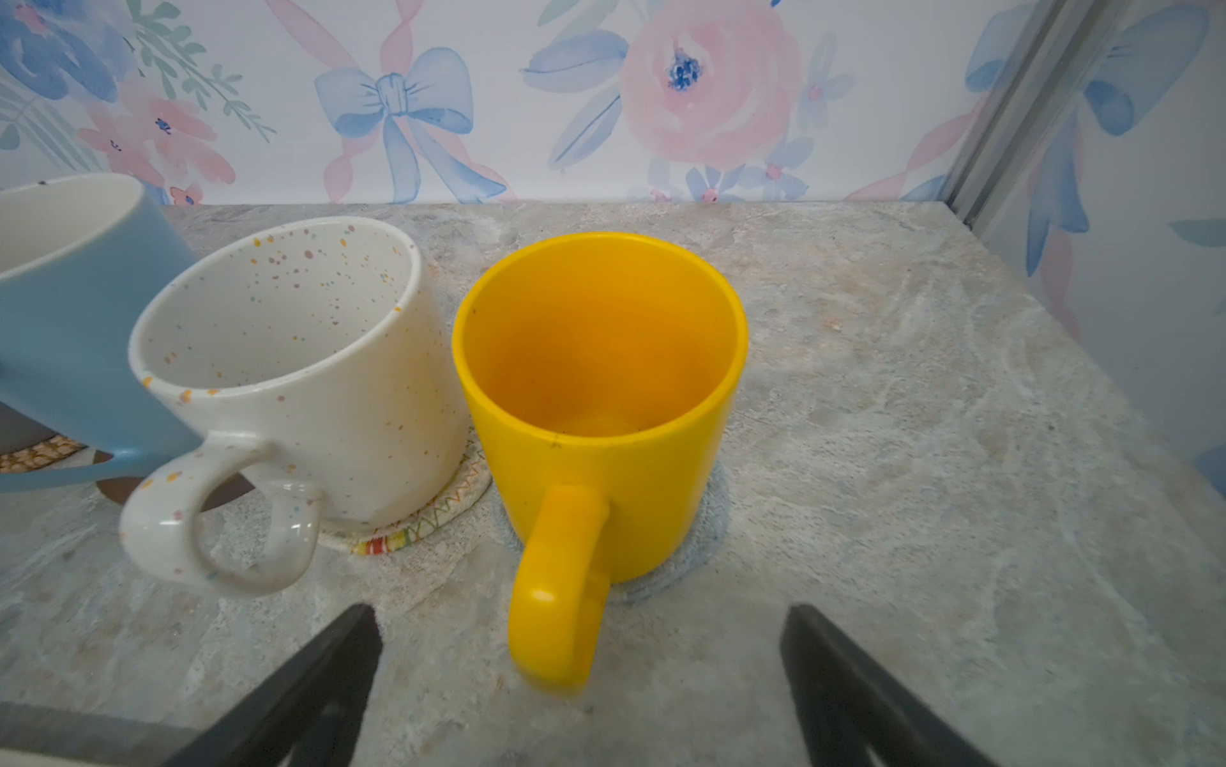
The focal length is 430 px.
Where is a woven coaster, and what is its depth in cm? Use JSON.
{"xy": [457, 496], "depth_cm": 19.8}
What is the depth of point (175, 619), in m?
0.177
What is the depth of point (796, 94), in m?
0.355
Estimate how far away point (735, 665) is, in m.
0.155
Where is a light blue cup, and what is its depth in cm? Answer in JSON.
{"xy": [91, 246], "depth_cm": 14.4}
